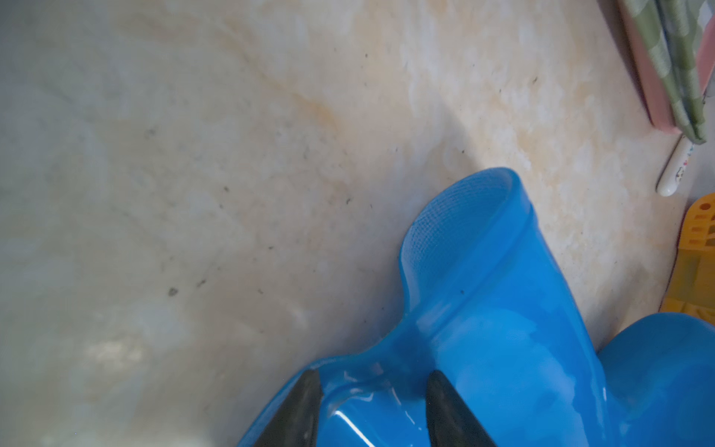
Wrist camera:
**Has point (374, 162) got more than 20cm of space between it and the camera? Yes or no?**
No.

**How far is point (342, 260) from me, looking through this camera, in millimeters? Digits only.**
101

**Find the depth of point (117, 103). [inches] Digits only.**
2.6

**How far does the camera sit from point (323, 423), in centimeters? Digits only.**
9.6

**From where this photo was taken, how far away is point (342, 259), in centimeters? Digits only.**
10.1

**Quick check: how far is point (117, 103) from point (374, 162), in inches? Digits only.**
3.1

